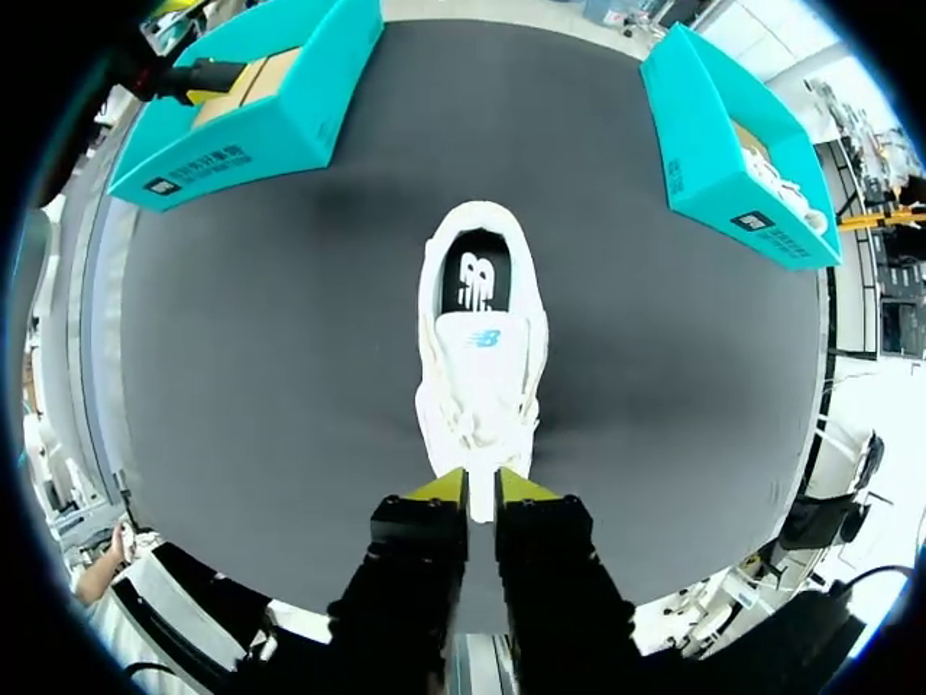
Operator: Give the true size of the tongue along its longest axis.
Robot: about 3.5 inches
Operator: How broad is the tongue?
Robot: about 2.0 inches
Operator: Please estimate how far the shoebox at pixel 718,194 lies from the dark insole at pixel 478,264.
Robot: about 11.5 inches
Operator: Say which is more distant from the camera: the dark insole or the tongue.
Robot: the dark insole
